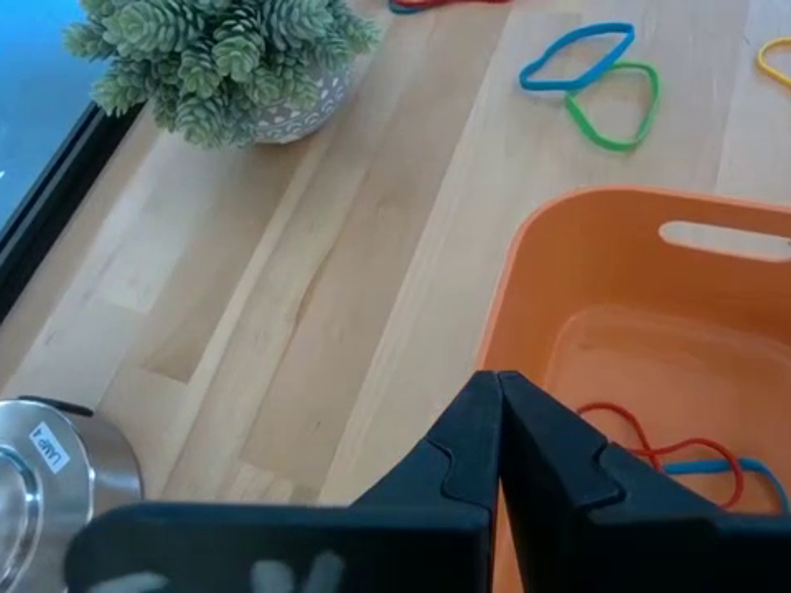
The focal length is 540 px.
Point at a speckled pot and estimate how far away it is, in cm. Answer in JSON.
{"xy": [287, 122], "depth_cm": 30.3}
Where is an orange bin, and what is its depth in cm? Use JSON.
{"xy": [767, 353], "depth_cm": 23.1}
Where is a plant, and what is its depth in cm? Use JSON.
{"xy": [221, 58], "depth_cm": 23.5}
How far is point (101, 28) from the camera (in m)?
0.239
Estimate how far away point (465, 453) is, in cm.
7.0
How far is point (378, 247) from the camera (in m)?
0.294
